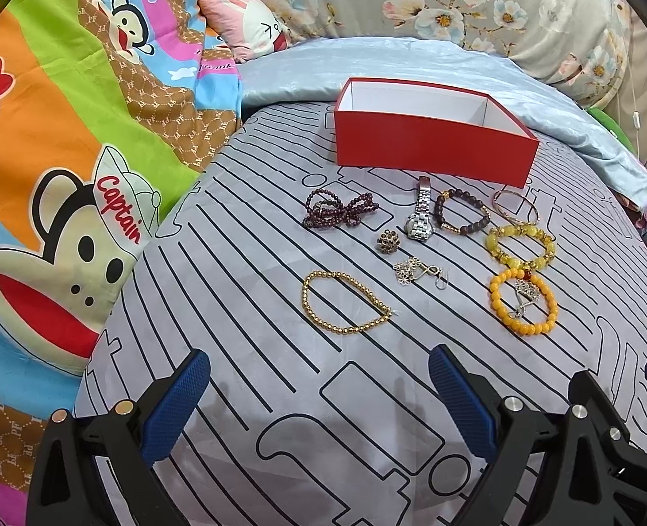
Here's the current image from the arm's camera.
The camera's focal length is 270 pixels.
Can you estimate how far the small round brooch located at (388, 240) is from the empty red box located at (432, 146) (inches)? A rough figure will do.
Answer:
The distance is about 5 in.
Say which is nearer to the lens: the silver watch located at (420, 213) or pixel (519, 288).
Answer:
Pixel (519, 288).
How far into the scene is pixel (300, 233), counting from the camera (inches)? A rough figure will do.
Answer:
I'd estimate 9 in.
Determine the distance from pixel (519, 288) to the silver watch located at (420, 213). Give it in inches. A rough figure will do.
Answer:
Somewhere around 4 in.
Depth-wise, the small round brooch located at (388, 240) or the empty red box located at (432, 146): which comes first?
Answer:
Going with the small round brooch.
